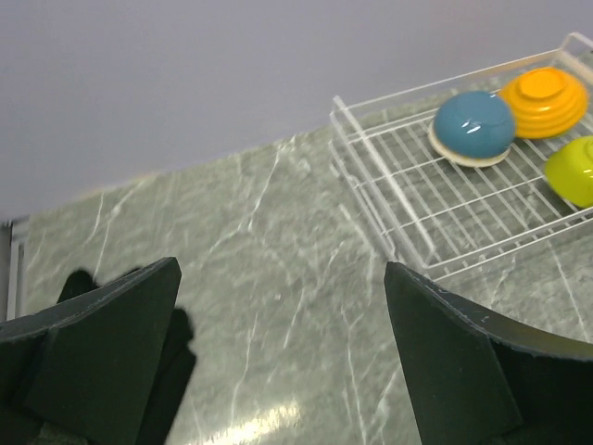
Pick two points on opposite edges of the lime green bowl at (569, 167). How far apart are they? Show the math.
Real size ≈ 7.8 cm
Endpoints: (568, 144), (568, 200)
Apparent size = 200 - 144 = 56 px
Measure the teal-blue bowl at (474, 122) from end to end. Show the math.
Real size ≈ 10.0 cm
Endpoints: (474, 91), (474, 158)
Apparent size = 158 - 91 = 67 px
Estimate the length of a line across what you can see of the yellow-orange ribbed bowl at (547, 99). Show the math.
Real size ≈ 10.3 cm
Endpoints: (533, 69), (560, 132)
Apparent size = sqrt((560 - 533)^2 + (132 - 69)^2) = 69 px
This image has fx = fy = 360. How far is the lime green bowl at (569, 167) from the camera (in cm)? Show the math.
Distance from the camera = focal length * real size / apparent size = 360 * 7.8 / 56 = 50.1 cm
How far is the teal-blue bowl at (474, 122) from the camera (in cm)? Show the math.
Distance from the camera = focal length * real size / apparent size = 360 * 10.0 / 67 = 53.7 cm
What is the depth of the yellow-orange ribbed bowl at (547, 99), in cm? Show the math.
Distance from the camera = focal length * real size / apparent size = 360 * 10.3 / 69 = 53.7 cm
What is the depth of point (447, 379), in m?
0.090
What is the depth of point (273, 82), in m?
0.549
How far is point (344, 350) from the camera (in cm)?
44.0
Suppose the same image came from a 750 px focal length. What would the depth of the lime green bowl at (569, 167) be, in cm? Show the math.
Distance from the camera = focal length * real size / apparent size = 750 * 7.8 / 56 = 104.5 cm
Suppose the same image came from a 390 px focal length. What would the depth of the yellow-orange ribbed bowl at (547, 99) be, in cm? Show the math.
Distance from the camera = focal length * real size / apparent size = 390 * 10.3 / 69 = 58.2 cm
